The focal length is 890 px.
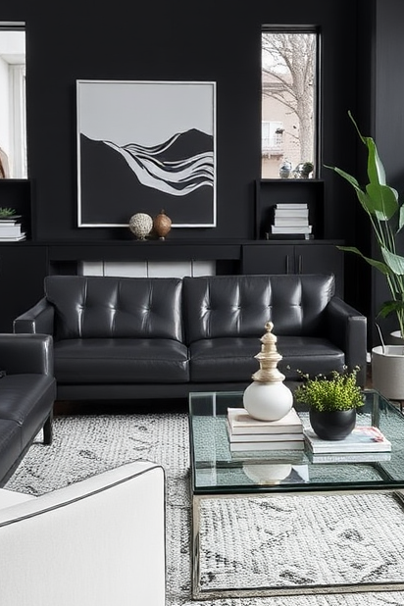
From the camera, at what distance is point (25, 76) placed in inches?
266

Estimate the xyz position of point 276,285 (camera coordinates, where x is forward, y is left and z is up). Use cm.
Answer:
(542, -46, 11)

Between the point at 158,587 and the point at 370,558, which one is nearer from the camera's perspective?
the point at 158,587

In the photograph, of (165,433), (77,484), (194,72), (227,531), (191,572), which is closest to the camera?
(77,484)

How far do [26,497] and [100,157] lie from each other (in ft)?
16.1

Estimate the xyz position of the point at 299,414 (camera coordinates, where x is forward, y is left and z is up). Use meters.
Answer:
(3.34, -0.37, -0.42)

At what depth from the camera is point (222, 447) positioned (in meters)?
3.06

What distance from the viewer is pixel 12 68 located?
6988 millimetres

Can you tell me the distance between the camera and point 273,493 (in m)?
2.56

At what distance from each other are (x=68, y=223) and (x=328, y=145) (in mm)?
2106

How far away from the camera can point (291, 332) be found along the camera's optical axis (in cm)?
533

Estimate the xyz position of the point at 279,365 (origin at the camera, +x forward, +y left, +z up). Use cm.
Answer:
(470, -42, -33)

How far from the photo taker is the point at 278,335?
527 cm

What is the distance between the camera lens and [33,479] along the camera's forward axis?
12.6 ft

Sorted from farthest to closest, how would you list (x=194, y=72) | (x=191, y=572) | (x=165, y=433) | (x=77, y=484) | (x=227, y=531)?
(x=194, y=72)
(x=165, y=433)
(x=227, y=531)
(x=191, y=572)
(x=77, y=484)

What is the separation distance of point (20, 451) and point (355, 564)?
1.37 metres

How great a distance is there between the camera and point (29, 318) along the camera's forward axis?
4.87 m

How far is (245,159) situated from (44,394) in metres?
3.29

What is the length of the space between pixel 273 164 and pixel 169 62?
3.68ft

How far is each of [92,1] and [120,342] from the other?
302 cm

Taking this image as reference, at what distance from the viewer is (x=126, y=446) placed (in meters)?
4.36

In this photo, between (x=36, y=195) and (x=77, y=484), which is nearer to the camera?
(x=77, y=484)

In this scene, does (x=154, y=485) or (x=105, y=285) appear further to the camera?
(x=105, y=285)
